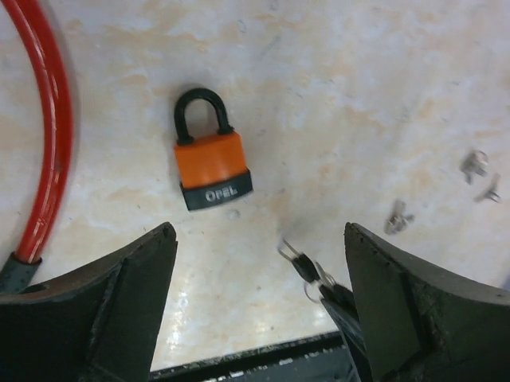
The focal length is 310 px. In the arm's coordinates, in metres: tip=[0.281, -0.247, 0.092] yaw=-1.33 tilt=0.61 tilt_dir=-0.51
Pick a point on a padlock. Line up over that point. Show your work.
Padlock: at (211, 162)
Where the gripper would land: (222, 186)
Gap right in the picture ~ -0.005 m
Gap up in the picture ~ 0.017 m
Picture right, in the arm's axes = (cos(yaw), sin(yaw)) = (cos(-1.33), sin(-1.33)) = (0.238, -0.971)
Picture up, in the arm's axes = (-sin(yaw), cos(yaw)) = (0.971, 0.238)
Move = gap right * picture right + gap up * picture up = -0.005 * (0.238, -0.971) + 0.017 * (0.971, 0.238) = (0.015, 0.009) m
Goal = tip + move = (0.281, -0.247) + (0.015, 0.009) = (0.296, -0.238) m
Distance to move = sqrt(0.015**2 + 0.009**2) = 0.017 m
Lined up already (within 0.02 m)? 0.017 < 0.02, so yes
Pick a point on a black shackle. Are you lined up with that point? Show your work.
Black shackle: at (201, 93)
Where the gripper would land: (222, 186)
Gap right in the picture ~ -0.006 m
Gap up in the picture ~ 0.056 m
Picture right, in the arm's axes = (cos(yaw), sin(yaw)) = (cos(-1.33), sin(-1.33)) = (0.238, -0.971)
Picture up, in the arm's axes = (-sin(yaw), cos(yaw)) = (0.971, 0.238)
Move = gap right * picture right + gap up * picture up = -0.006 * (0.238, -0.971) + 0.056 * (0.971, 0.238) = (0.053, 0.019) m
Goal = tip + move = (0.281, -0.247) + (0.053, 0.019) = (0.334, -0.228) m
Distance to move = sqrt(0.053**2 + 0.019**2) = 0.056 m
Lined up (within 0.02 m)? 0.056 >= 0.02, so no
